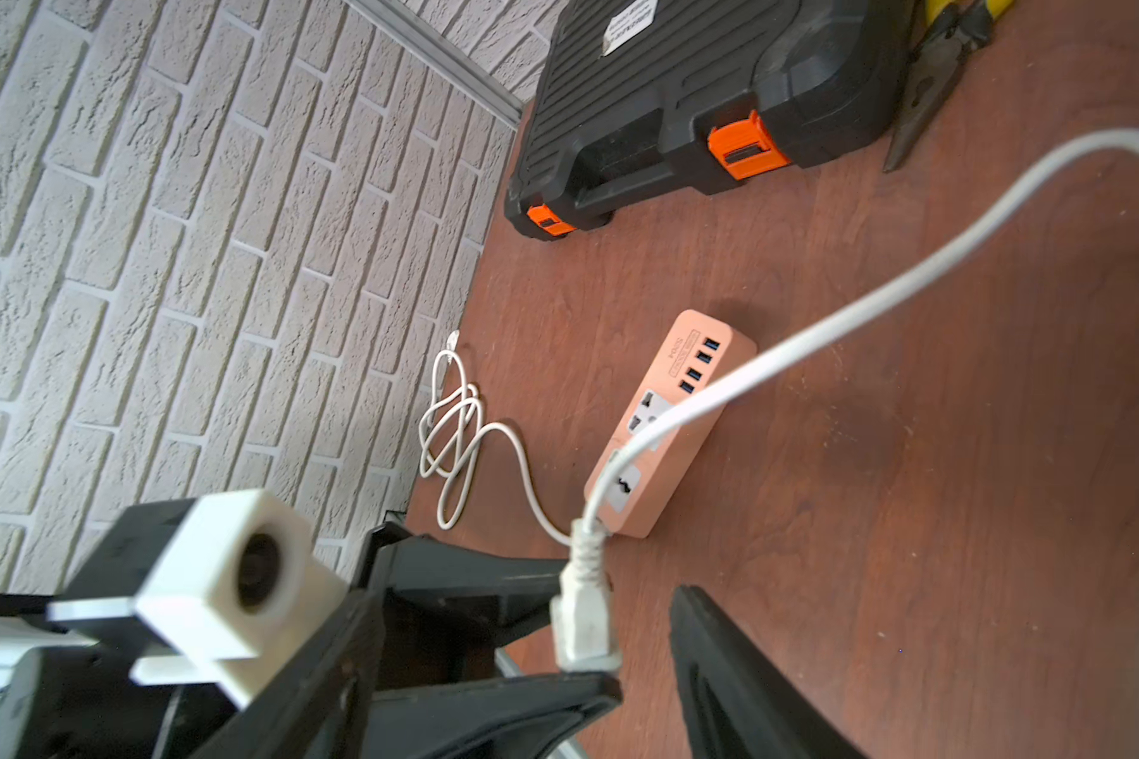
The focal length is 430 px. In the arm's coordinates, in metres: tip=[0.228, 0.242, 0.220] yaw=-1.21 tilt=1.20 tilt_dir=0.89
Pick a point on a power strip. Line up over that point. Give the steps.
Power strip: at (706, 349)
Going straight down, the gripper lands at: (874, 617)
Error right in the image ≈ -0.042 m
Error up in the image ≈ 0.150 m
Image right, in the arm's axes = (cos(yaw), sin(yaw)) = (cos(-1.21), sin(-1.21)) = (0.353, -0.936)
Image up, in the arm's axes = (-sin(yaw), cos(yaw)) = (0.936, 0.353)
Move = error right × image right + error up × image up = -0.042 × (0.353, -0.936) + 0.150 × (0.936, 0.353) = (0.126, 0.092) m
Goal = tip + move = (0.228, 0.242) + (0.126, 0.092) = (0.354, 0.334) m
Length of the move = √(0.126² + 0.092²) = 0.156 m
Already lined up (within 0.02 m)? 0.156 ≥ 0.02, so no
